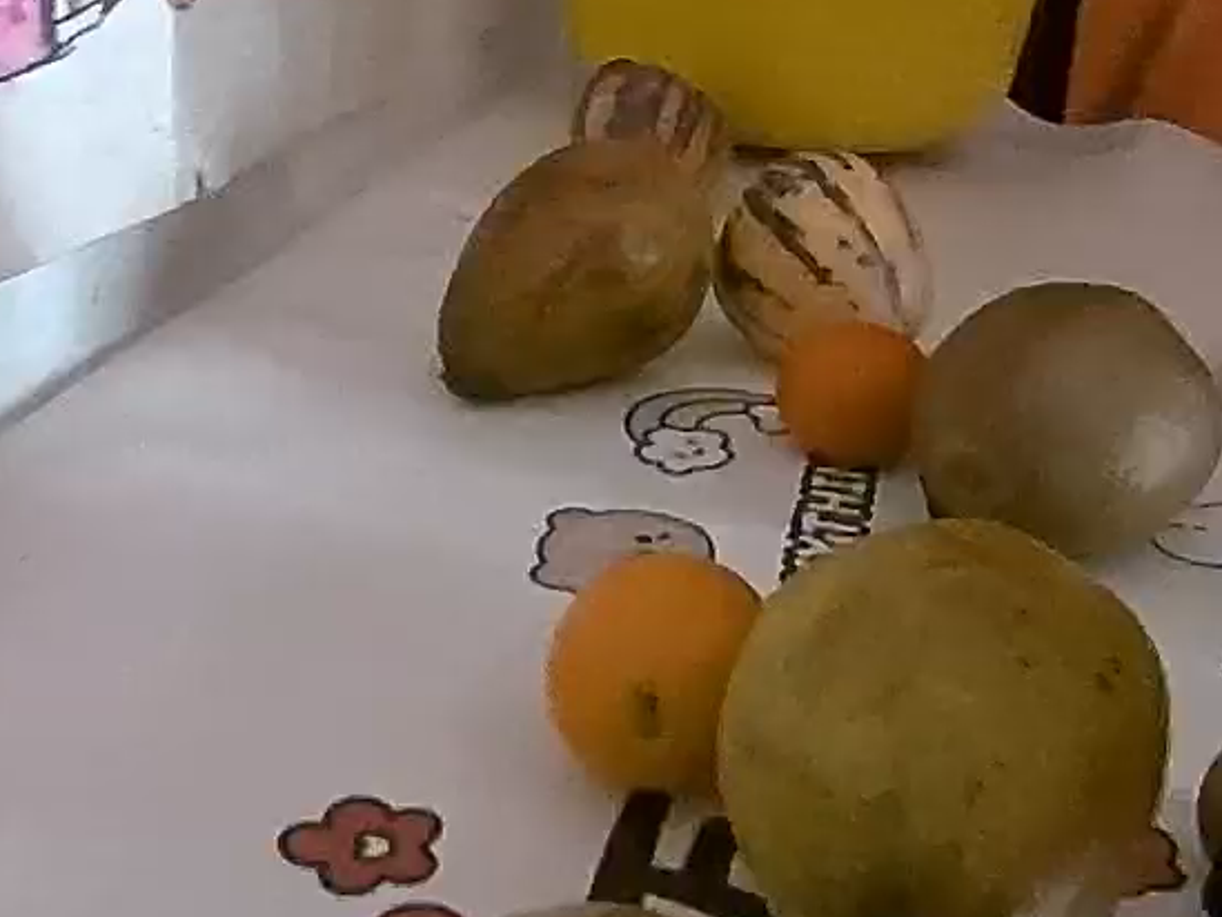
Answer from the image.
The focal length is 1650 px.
> Shifting my gaze from the large green-yellow fruit at (940,706) to the brown oval fruit at (579,274) in this shot, do my eyes move left or right?
left
> From the camera's view, does putting your hand on the right side of the striped melon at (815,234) and pushing move the striped melon toward the brown oval fruit at (579,274)?
yes
> With y growing downward, would a filter keeping objects whose y is greater than the y of the large green-yellow fruit at (940,706) keep the striped melon?
no
> Hit the striped melon sideways toward the farthest side edge of the frame. Which way is that, right or left?
left
> Suppose a depth-based mist overlay is applied to the picture. Which of the striped melon or the large green-yellow fruit at (940,706) would be hidden more by the mist?
the striped melon
> With image rows numbered from the top starting at zero, is the row number of the striped melon smaller than that of the large green-yellow fruit at (940,706)?
yes
